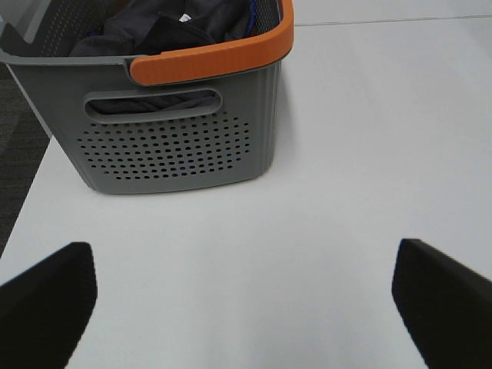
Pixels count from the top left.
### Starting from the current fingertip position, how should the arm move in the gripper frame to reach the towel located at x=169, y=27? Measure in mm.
91 mm left, 67 mm up and 428 mm forward

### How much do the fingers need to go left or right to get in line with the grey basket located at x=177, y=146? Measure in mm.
64 mm left

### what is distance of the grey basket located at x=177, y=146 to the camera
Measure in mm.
about 383 mm

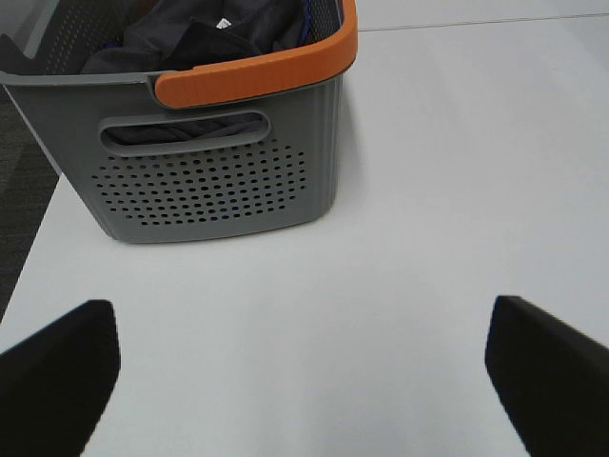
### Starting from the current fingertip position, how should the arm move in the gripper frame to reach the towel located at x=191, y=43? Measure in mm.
110 mm left, 58 mm up and 423 mm forward

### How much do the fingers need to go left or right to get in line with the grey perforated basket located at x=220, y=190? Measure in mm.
65 mm left

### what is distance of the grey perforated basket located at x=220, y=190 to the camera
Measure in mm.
about 392 mm

